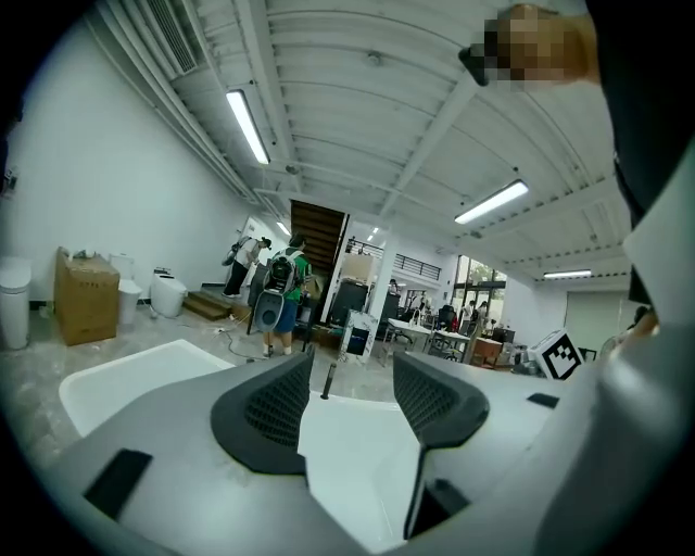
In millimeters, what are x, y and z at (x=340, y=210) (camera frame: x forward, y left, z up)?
(3237, 215, 1351)

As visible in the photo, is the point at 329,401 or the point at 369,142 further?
the point at 369,142

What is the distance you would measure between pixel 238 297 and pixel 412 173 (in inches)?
162.28

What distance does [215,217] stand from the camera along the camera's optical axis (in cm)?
280.7

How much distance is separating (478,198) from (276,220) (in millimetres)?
4986

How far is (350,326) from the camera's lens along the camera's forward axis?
98.73 inches

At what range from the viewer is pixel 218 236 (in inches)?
121.82

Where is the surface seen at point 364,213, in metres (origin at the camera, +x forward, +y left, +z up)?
(3.152, -0.270, 1.247)

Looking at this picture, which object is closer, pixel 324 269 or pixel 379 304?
pixel 379 304

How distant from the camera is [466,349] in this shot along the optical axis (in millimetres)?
2907

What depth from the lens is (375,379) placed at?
2.11 meters

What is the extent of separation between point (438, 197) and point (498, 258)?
114.05 inches

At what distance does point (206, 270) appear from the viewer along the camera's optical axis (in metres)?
2.98

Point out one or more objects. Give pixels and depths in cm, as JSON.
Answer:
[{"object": "thin black stick", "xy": [328, 380], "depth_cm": 71.7}]

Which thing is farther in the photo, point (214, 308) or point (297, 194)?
point (297, 194)

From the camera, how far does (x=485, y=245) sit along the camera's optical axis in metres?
3.17

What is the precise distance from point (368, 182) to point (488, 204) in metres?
1.63

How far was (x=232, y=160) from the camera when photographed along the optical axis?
2334 mm
